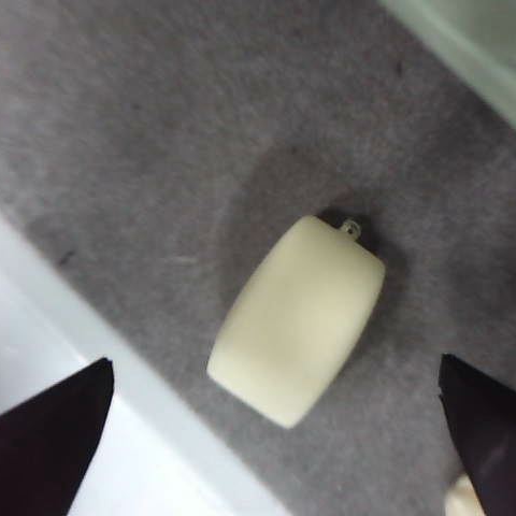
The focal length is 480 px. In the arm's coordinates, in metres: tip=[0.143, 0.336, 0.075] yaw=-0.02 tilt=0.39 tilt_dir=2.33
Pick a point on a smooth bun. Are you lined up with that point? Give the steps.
Smooth bun: pixel (299, 318)
Where the gripper would land: (299, 348)
Error right in the picture ≈ 0.000 m
Error up in the picture ≈ 0.009 m
Picture right, in the arm's axes = (cos(yaw), sin(yaw)) = (cos(-0.02), sin(-0.02)) = (1.000, -0.020)
Picture up, in the arm's axes = (-sin(yaw), cos(yaw)) = (0.020, 1.000)
Move = error right * picture right + error up * picture up = 0.000 * (1.000, -0.020) + 0.009 * (0.020, 1.000) = (0.000, 0.009) m
Target = tip + move = (0.143, 0.336) + (0.000, 0.009) = (0.143, 0.345) m
Length of the move = sqrt(0.000^2 + 0.009^2) = 0.009 m
Lined up (within 0.02 m)? 0.009 < 0.02, so yes
